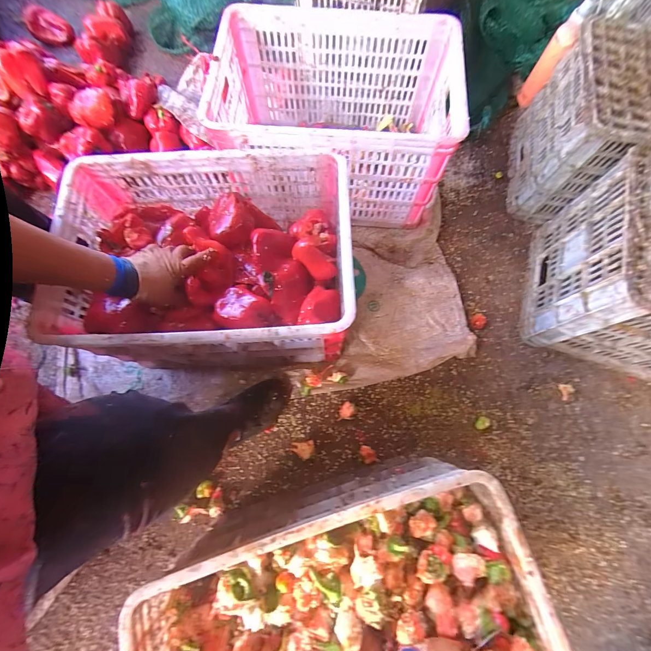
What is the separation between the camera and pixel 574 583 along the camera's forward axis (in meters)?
0.623

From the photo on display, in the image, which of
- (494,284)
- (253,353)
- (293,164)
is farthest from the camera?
(494,284)

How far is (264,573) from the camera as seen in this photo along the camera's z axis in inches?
16.99

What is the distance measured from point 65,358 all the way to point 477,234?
109.5 centimetres

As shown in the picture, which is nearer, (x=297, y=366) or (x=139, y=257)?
(x=139, y=257)

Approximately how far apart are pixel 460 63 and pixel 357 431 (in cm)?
82.9

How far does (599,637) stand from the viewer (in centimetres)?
60.4

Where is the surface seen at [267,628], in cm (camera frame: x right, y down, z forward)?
(-7.8, 40.9, 41.8)

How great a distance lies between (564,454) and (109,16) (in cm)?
173.3

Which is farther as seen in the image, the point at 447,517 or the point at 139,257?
the point at 139,257

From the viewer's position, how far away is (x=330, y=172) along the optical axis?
1.946 feet

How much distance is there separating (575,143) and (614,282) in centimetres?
34.0

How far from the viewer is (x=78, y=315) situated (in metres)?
0.562

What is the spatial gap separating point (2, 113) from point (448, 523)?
1.303 meters

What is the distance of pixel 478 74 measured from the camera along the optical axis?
3.472ft

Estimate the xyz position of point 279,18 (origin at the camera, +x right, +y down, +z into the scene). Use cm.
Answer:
(-9.9, -66.5, 66.6)

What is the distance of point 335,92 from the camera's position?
83.8 centimetres

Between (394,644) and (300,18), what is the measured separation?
111.5 cm

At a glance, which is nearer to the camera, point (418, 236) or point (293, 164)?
point (293, 164)

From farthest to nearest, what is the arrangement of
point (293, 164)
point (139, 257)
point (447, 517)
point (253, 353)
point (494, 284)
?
1. point (494, 284)
2. point (253, 353)
3. point (293, 164)
4. point (139, 257)
5. point (447, 517)

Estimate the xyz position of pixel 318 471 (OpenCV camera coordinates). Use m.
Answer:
(-0.015, 0.322, 0.681)

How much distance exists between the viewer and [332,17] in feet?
2.168

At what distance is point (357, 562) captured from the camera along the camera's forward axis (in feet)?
1.348
